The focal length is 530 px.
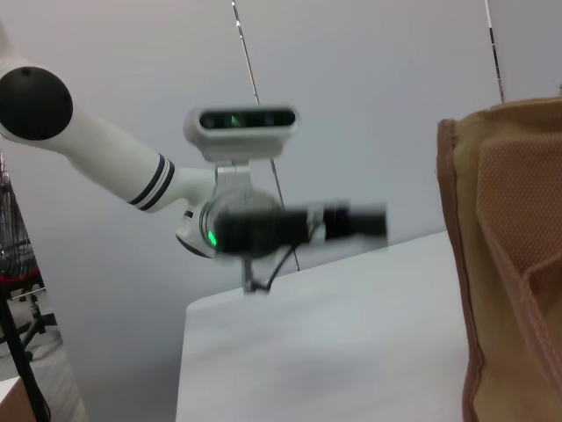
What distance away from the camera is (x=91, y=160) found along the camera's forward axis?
513mm

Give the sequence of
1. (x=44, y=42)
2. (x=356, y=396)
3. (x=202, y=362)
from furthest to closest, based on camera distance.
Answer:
(x=44, y=42)
(x=202, y=362)
(x=356, y=396)

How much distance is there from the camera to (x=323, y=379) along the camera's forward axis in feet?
1.622

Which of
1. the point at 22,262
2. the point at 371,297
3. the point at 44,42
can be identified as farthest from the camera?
the point at 22,262

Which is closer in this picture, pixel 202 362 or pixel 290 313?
pixel 202 362

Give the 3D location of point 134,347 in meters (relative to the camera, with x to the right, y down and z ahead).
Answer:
(-0.244, 0.217, 0.860)

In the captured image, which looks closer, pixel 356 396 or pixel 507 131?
pixel 507 131

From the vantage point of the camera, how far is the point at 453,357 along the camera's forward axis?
1.572ft

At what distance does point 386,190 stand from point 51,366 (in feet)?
8.925

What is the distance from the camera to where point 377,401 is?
43.8 centimetres

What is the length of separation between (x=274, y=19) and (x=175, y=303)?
1.555 feet

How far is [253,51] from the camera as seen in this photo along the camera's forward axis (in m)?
0.828

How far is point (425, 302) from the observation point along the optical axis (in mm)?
615

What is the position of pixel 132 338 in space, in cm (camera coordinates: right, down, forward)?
(-24.8, 20.1, 85.8)

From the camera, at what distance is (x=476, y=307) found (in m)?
0.289

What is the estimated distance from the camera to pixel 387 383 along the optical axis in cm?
46.1

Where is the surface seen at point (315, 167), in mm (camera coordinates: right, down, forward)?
(47, -73, 861)

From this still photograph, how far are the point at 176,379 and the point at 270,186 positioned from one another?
34.9cm

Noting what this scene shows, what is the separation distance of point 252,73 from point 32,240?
0.426 metres

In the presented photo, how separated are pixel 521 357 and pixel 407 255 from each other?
0.543 meters

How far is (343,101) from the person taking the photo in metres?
0.854

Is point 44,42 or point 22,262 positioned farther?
point 22,262

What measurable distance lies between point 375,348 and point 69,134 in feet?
1.165
